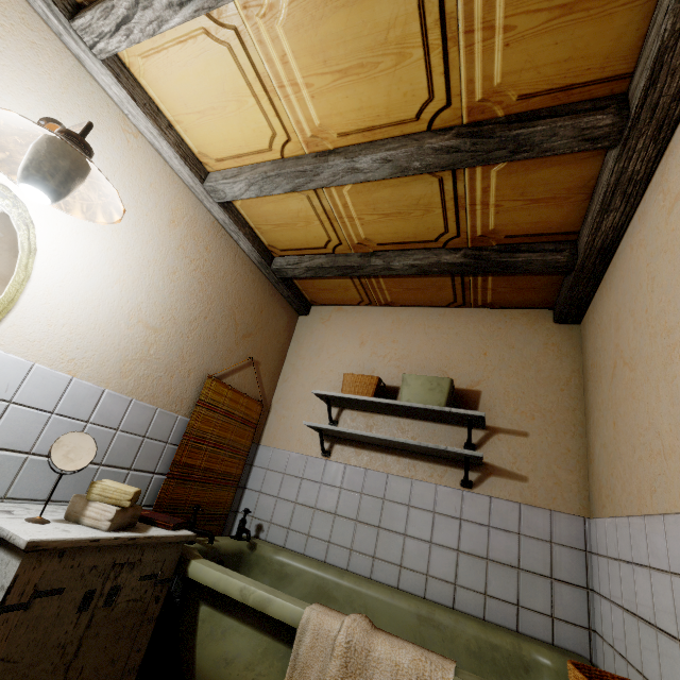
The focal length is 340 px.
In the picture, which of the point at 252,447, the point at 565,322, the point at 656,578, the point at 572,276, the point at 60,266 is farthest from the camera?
the point at 252,447

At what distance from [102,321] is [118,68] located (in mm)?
1252

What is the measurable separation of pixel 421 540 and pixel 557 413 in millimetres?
1273

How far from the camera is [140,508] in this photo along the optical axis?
1.61m

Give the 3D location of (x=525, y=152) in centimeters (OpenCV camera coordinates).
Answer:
(83, -84, 152)

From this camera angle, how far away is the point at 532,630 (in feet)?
6.28

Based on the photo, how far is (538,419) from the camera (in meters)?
2.38

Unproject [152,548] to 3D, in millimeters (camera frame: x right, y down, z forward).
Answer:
(-869, 967, 1575)

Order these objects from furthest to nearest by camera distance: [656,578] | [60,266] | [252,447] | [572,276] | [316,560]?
[252,447], [316,560], [572,276], [60,266], [656,578]

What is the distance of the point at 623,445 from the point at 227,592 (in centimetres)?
198

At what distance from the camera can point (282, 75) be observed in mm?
1578

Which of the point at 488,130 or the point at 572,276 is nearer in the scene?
the point at 488,130

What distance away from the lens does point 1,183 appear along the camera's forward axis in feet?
4.55

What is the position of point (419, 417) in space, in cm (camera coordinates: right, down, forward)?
(61, 59, 260)

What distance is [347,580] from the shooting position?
7.25ft

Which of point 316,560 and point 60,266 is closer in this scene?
point 60,266

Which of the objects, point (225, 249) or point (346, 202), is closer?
point (346, 202)

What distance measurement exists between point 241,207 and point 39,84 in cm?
115

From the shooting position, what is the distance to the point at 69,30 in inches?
58.9

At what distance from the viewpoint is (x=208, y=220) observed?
238cm

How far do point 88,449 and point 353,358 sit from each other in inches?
81.2

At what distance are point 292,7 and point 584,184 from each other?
1555 mm

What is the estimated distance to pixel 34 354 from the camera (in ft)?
4.99
